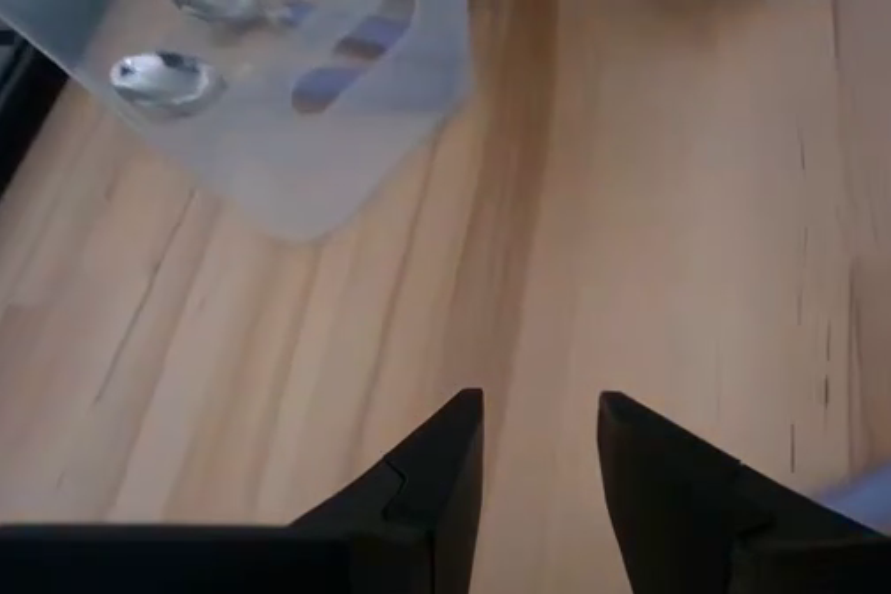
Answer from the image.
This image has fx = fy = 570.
Set the gripper width for the silver spoon at pixel (x=161, y=80): how wide is it?
(A) 0.014 meters
(B) 0.031 meters
(C) 0.003 meters
(D) 0.007 meters
=> (B) 0.031 meters
